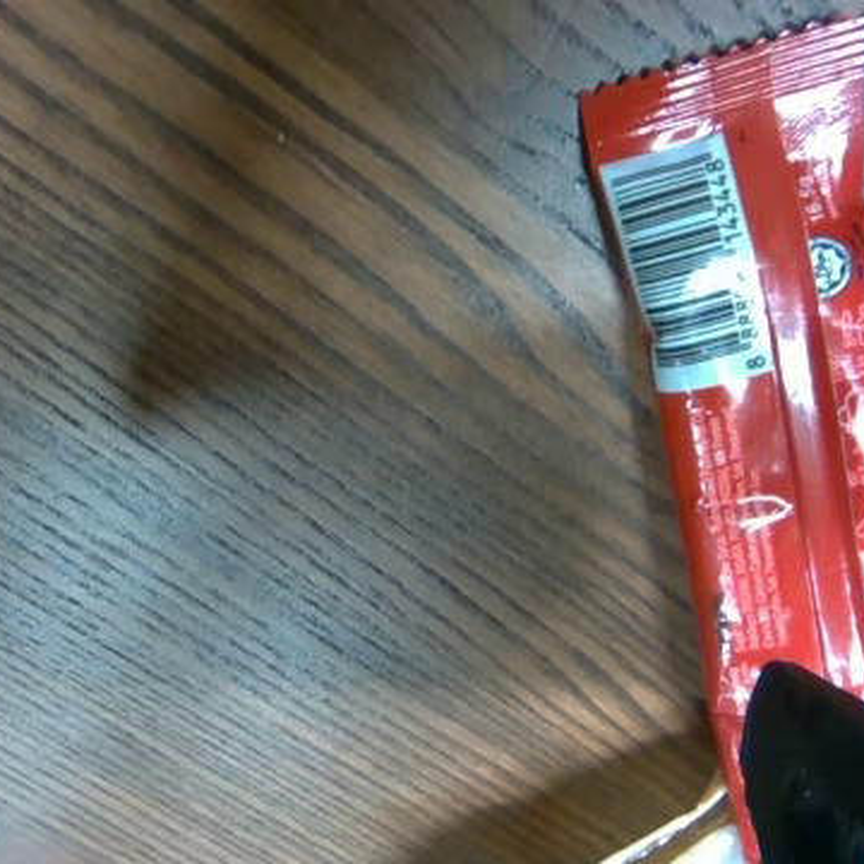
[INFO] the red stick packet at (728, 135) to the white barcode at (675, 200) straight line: 1 cm
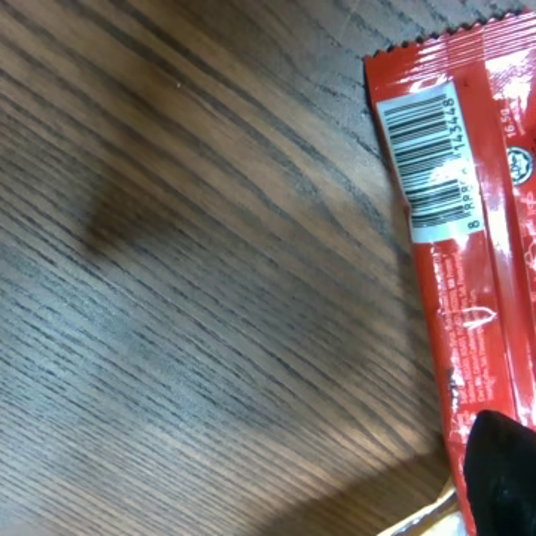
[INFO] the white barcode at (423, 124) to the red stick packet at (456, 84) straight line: 1 cm
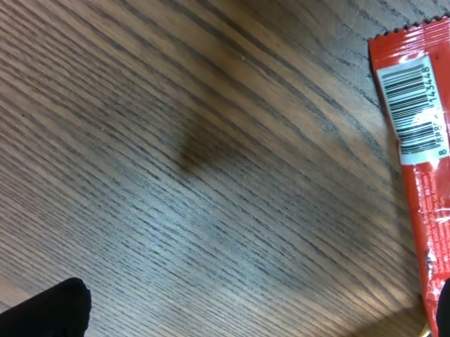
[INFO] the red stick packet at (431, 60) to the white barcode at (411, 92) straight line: 1 cm
